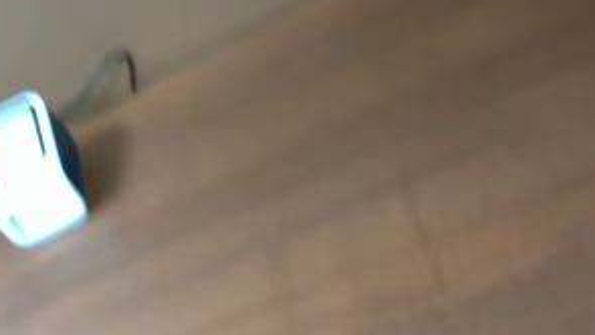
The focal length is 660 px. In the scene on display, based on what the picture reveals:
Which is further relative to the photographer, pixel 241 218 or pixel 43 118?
pixel 43 118

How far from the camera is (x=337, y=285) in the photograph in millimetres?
486

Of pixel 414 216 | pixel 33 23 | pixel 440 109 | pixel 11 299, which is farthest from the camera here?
pixel 33 23

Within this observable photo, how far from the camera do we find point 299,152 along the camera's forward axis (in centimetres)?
58.1

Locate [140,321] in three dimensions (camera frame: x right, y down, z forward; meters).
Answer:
(-0.131, 0.128, 0.527)

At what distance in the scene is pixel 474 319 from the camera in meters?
0.437

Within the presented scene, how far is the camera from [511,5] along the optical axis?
0.601 m

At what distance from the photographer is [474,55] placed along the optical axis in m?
0.579

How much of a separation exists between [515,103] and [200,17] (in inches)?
13.20

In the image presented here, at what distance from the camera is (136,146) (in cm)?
67.0

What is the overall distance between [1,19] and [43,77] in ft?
0.271

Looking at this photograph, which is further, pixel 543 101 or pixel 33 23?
pixel 33 23

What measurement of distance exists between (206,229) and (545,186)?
264 mm

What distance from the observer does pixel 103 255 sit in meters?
0.588

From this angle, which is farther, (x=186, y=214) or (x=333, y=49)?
(x=333, y=49)

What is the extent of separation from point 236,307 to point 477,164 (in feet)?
0.687

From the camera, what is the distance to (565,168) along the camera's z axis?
1.583ft

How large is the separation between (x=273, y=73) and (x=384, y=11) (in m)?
0.122

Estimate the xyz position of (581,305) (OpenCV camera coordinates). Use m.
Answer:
(0.168, 0.083, 0.421)

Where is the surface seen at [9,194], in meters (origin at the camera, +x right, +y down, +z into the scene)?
(-0.277, 0.026, 0.595)

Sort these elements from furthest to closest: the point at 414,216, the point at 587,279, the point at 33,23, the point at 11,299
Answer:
the point at 33,23 → the point at 11,299 → the point at 414,216 → the point at 587,279

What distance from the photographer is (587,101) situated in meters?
0.511

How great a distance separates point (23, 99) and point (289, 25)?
0.286m
